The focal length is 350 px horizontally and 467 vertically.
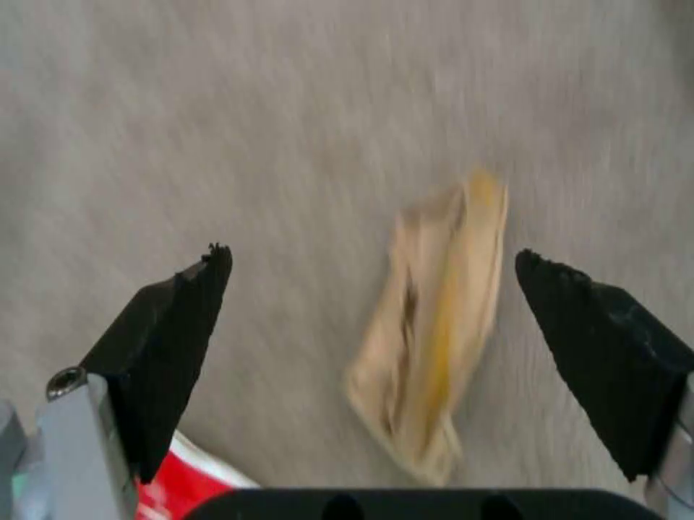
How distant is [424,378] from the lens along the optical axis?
243 mm

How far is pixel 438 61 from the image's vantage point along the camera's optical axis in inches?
14.51

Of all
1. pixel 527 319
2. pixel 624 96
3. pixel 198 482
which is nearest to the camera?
pixel 198 482

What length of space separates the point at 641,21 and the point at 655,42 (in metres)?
0.024

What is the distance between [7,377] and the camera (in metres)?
0.290

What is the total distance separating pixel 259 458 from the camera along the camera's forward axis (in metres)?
0.266

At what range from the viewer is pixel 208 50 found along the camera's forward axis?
38.4cm

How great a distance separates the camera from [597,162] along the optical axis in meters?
0.329

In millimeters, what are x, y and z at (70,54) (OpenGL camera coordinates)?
(-309, 174, -389)

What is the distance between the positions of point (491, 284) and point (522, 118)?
15.8 centimetres

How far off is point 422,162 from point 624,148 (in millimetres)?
192

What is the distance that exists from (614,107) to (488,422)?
27.0 cm

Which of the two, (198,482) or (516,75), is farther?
(516,75)

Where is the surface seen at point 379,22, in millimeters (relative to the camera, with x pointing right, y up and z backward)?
(35, 200, -388)

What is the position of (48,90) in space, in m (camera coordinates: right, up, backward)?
(-0.321, 0.139, -0.375)

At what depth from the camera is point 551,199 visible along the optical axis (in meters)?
0.320

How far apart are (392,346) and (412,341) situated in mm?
16

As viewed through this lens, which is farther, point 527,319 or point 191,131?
point 191,131

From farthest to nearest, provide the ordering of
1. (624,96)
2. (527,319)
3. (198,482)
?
(624,96), (527,319), (198,482)

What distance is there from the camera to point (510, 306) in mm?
293

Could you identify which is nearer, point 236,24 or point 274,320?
point 274,320

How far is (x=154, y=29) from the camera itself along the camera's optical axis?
39.7cm

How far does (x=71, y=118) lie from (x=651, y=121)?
58.3 cm
